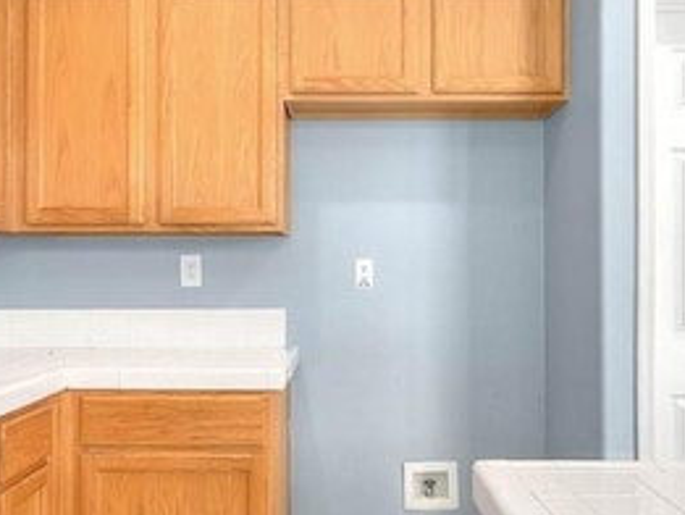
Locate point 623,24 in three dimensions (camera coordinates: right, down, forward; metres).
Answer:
(0.85, -0.70, 2.20)

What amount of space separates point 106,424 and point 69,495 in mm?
230

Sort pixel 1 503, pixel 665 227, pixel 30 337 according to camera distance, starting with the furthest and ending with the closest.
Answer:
pixel 30 337 → pixel 665 227 → pixel 1 503

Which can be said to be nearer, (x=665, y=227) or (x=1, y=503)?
(x=1, y=503)

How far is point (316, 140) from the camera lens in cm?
287

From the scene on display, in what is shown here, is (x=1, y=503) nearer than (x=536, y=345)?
Yes

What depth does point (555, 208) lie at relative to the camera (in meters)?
2.71

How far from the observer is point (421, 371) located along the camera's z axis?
9.51 feet

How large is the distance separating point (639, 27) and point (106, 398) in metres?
1.96

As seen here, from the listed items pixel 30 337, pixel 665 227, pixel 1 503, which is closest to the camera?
pixel 1 503

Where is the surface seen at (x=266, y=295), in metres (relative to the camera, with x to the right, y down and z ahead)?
(-0.30, 0.14, 2.88)

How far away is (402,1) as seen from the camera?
256cm

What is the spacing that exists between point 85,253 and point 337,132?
3.58 ft

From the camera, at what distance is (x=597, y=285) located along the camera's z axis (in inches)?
88.9

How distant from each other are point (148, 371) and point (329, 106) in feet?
3.71

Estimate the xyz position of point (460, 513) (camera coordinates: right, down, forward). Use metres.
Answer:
(0.46, 0.99, 2.91)

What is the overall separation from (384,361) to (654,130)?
4.29ft

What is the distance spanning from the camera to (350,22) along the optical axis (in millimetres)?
2559

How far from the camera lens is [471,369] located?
2891 millimetres

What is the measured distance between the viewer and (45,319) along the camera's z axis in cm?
287

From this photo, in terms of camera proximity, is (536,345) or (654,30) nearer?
(654,30)

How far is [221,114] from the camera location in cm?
256

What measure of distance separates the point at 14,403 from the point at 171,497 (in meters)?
0.59
